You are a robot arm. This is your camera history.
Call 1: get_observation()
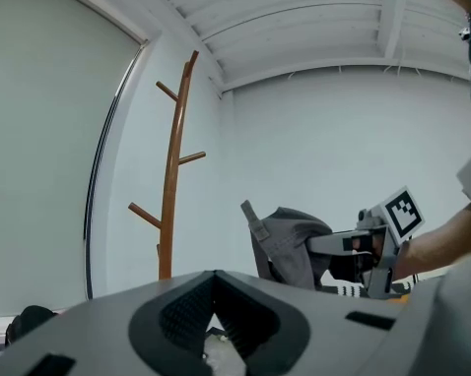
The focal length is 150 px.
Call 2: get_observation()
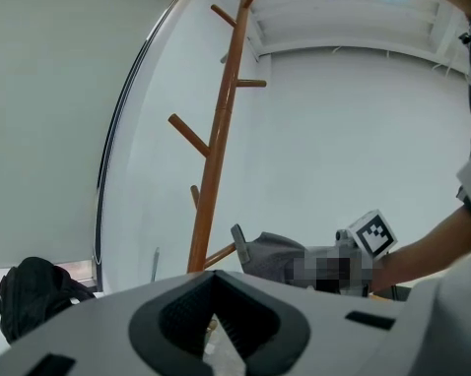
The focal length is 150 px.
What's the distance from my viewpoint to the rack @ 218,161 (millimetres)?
Roughly 244 mm.
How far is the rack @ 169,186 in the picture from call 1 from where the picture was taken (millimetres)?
Its depth is about 315 mm.
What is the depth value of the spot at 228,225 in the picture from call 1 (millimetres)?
Somewhere near 1255 mm.
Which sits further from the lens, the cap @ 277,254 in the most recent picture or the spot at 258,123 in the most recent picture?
That would be the spot at 258,123 in the most recent picture.
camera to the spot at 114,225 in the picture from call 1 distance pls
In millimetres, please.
Close to 476 mm.
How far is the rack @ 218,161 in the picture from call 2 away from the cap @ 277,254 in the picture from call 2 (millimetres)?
199 mm or so.
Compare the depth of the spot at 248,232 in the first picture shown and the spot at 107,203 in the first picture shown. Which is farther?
The spot at 248,232 in the first picture shown is more distant.
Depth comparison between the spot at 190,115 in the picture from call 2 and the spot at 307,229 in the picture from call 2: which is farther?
The spot at 307,229 in the picture from call 2 is farther.
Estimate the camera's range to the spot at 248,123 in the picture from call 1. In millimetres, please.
The camera is 1408 mm from the spot at 248,123 in the picture from call 1.
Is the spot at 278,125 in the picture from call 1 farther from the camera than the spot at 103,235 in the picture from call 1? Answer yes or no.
Yes.
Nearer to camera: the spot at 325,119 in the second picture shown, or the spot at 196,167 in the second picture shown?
The nearer one is the spot at 196,167 in the second picture shown.
